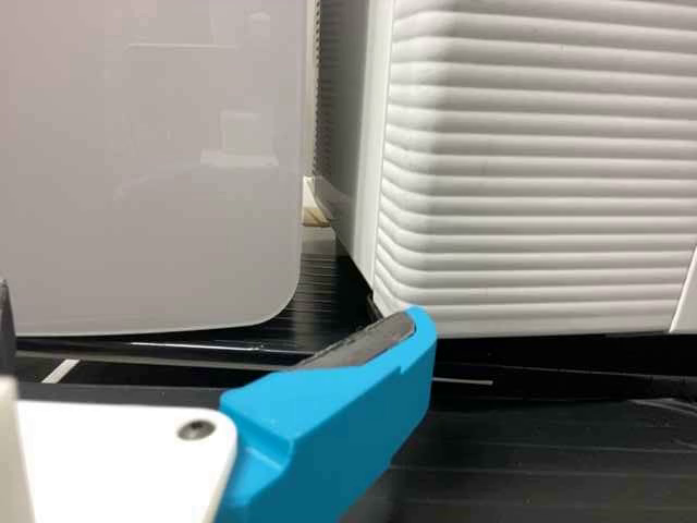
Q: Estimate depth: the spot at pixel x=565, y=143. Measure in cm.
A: About 13.5 centimetres.
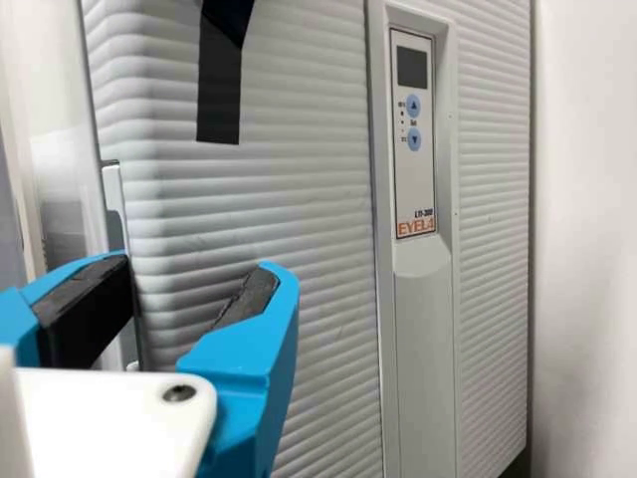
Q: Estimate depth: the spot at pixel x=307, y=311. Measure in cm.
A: About 11.3 centimetres.
